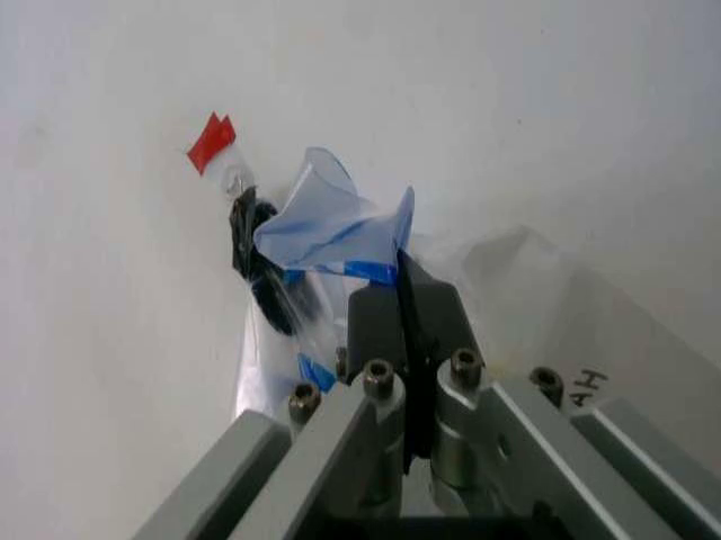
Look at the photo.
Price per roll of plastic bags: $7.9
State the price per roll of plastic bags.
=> $7.9 per roll
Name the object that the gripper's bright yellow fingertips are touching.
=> The fingertips are black, not yellow; they're at crumpled clear plastic.
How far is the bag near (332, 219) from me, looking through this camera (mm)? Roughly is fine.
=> Approx. 160 mm.
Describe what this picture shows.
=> A robotic gripper with grey arms and black fingertips is at some crumpled clear plastic with blue, black and red parts, against a pale surface.
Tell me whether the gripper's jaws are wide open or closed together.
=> The gripper's jaws are closed together.
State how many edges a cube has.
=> A cube has 12 edges.
